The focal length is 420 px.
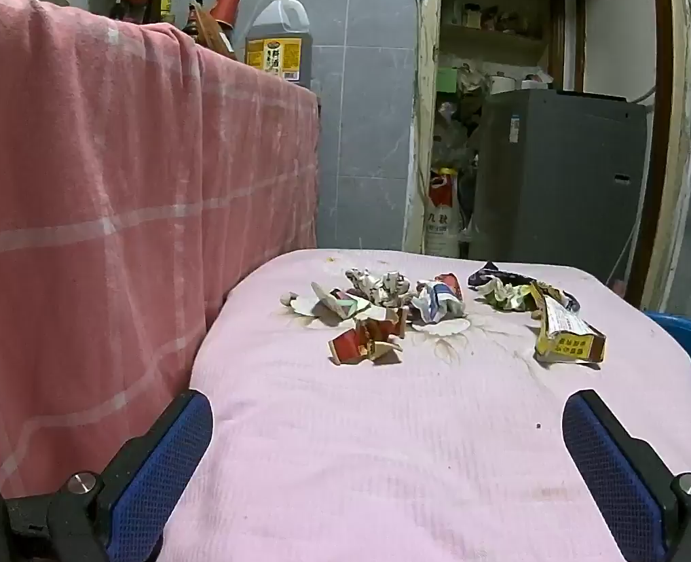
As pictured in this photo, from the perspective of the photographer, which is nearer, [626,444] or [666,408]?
[626,444]

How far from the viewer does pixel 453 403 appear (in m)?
0.262

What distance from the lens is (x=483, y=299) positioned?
441mm

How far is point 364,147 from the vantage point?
0.891 m

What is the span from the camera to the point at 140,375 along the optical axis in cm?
25.2

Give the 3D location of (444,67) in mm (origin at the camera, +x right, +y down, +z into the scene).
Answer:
(468, -1050, 1817)

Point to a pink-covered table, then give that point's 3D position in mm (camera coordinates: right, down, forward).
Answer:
(415, 495), at (35, 114, 199)

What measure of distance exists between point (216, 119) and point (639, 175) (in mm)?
1449

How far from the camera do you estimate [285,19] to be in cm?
74.4

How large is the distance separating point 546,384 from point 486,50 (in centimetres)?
215.0

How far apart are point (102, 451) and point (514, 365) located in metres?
0.296

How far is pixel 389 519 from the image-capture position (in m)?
0.186

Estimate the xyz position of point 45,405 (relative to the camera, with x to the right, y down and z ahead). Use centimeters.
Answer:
(-16.9, 6.9, 18.1)

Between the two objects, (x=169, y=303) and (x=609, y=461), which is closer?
(x=609, y=461)

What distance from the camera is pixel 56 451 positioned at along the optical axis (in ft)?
0.616

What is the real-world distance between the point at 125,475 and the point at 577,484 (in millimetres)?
224

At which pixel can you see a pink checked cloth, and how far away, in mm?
[41, 196], 159 mm

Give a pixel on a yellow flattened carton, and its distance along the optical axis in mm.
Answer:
(567,336), 293 mm

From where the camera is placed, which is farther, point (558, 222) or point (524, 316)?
point (558, 222)

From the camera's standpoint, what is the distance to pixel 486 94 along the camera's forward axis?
6.052 ft
